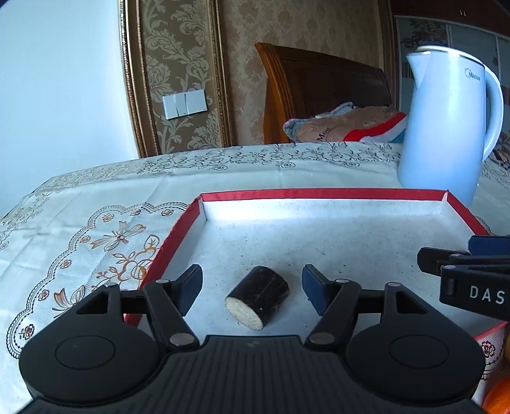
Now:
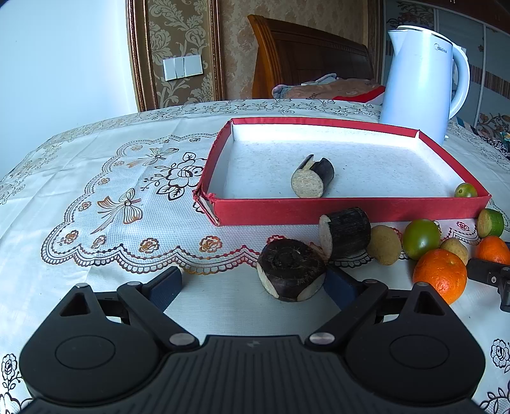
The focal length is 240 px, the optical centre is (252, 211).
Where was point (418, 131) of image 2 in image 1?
[446, 192]
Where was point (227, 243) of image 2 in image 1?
hidden
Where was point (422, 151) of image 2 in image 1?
[451, 220]
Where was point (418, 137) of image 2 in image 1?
[447, 201]
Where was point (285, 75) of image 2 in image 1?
[298, 107]
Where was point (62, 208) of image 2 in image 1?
[27, 291]
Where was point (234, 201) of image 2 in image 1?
hidden
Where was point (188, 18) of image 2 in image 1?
[189, 49]
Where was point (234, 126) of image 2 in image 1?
[205, 204]
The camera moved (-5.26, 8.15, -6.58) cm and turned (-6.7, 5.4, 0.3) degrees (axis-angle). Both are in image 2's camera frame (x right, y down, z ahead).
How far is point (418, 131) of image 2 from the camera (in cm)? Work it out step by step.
Same point in image 1: (446, 192)
Lens distortion: too large to triangulate
Estimated depth ≈ 31.4 cm
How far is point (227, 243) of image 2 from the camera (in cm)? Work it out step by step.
Same point in image 1: hidden, so can't triangulate
Estimated depth ≈ 18.5 cm
